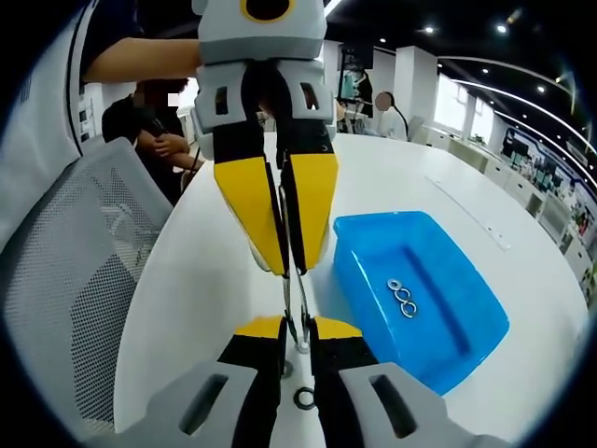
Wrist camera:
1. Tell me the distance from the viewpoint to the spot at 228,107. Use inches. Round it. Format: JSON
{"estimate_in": 3}
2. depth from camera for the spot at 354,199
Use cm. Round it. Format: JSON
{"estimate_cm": 32}
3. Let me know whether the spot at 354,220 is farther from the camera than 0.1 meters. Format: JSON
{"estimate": true}
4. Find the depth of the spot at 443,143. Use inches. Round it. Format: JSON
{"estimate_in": 88}
